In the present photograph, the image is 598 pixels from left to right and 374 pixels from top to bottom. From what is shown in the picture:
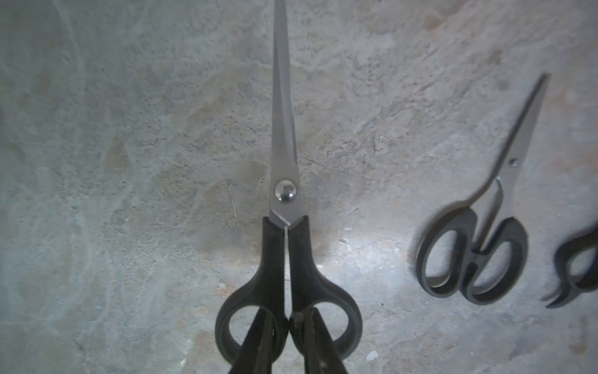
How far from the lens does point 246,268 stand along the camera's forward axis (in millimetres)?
131

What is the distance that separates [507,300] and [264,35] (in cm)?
20.2

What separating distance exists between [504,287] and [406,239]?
6.7cm

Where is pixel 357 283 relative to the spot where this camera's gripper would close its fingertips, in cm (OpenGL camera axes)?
(4.1, -0.1, -3.6)

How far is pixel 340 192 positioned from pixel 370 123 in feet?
0.121

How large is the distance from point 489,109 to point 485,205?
0.048 metres

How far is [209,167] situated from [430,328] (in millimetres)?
170

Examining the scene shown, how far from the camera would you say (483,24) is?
0.096 metres

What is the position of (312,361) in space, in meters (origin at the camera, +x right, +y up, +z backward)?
(0.006, -0.044, -0.059)

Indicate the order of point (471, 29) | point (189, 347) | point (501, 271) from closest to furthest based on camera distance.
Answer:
1. point (471, 29)
2. point (501, 271)
3. point (189, 347)

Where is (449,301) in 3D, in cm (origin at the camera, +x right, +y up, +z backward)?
(10.0, -6.3, -13.2)

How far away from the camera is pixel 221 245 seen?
0.418 feet

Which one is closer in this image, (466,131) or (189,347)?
(466,131)

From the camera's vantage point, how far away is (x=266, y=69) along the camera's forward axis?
0.338 ft

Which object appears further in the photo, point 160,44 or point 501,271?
point 501,271

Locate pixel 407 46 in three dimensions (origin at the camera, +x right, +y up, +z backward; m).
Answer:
(0.054, 0.066, -0.099)

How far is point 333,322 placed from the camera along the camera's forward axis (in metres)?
0.138

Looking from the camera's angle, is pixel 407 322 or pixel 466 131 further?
pixel 407 322

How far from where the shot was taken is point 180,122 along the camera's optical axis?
111mm

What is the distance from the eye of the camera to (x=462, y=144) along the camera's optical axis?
0.109 meters

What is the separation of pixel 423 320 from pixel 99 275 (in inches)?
8.38

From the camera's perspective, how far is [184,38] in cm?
10.1

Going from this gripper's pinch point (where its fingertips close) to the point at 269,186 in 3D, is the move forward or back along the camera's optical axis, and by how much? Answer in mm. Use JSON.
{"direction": "forward", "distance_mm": 22}

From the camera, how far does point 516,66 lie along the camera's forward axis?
0.325 ft

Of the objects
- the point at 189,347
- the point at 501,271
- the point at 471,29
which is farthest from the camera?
the point at 189,347

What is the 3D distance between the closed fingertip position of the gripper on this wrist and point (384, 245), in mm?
66

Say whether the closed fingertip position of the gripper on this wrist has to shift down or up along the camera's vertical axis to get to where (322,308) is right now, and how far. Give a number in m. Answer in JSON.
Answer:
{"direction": "down", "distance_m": 0.018}
